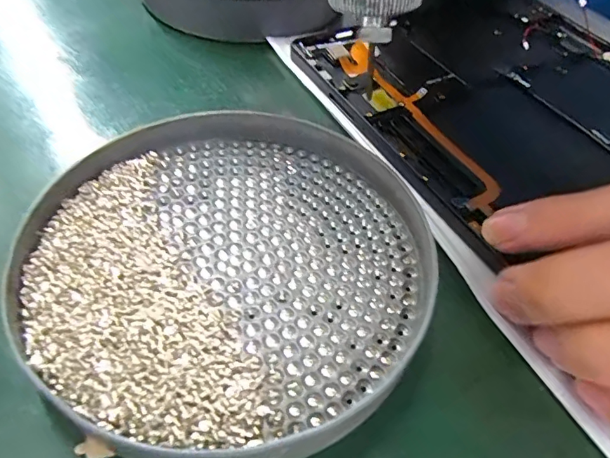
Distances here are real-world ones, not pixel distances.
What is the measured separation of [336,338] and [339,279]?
0.020 metres

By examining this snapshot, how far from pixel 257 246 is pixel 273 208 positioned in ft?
0.055

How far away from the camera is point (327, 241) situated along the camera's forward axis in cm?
14.8

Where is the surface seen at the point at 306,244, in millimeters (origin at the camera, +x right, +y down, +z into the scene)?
(1, 5, 146)

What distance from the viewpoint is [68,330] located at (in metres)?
0.117

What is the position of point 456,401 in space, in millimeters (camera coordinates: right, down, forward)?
(41, 47, 124)

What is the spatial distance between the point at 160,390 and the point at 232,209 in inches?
2.48

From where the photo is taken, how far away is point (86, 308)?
122 mm

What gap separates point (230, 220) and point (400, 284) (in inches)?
2.25

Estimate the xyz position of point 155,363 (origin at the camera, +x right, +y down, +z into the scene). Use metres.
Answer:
(-0.037, 0.033, 0.114)

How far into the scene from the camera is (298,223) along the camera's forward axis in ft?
0.496

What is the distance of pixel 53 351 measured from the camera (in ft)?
0.372

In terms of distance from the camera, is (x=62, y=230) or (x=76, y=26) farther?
(x=76, y=26)

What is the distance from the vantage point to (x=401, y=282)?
0.138 meters

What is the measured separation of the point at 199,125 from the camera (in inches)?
6.64

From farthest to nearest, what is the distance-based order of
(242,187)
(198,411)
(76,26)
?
(76,26)
(242,187)
(198,411)

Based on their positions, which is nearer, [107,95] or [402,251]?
[402,251]

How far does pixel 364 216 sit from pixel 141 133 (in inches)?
3.15

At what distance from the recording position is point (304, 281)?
0.136m

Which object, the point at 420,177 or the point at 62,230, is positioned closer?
the point at 62,230

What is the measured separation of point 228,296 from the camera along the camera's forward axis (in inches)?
5.17

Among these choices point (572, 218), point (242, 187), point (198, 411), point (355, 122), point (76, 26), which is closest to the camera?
point (198, 411)

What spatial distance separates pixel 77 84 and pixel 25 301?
0.121 m
